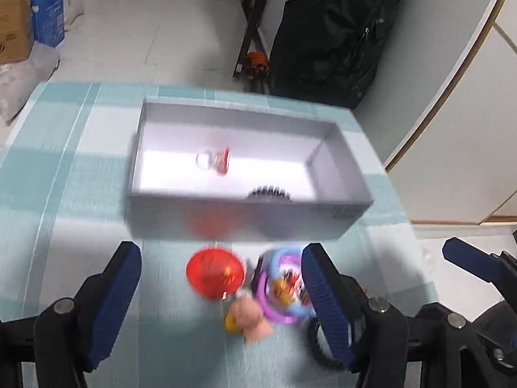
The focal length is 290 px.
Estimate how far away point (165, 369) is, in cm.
15.5
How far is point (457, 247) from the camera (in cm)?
15.5
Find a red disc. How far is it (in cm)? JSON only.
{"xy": [213, 271], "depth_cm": 20.4}
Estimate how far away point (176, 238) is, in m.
0.214
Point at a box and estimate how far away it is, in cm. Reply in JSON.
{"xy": [304, 159], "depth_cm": 29.9}
